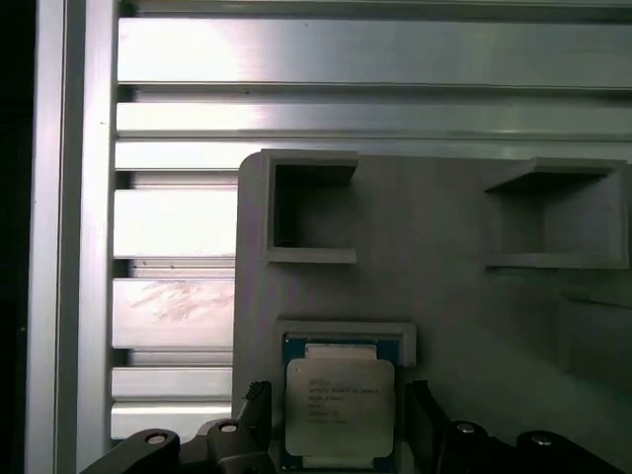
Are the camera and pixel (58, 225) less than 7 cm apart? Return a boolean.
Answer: False
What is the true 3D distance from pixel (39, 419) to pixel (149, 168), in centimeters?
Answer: 12.0 cm.
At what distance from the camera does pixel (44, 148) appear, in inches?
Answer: 6.8 in.
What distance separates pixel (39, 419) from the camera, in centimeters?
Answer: 17.0 cm.
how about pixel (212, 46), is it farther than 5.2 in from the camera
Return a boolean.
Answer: True
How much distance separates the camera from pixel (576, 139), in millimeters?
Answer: 181 mm.
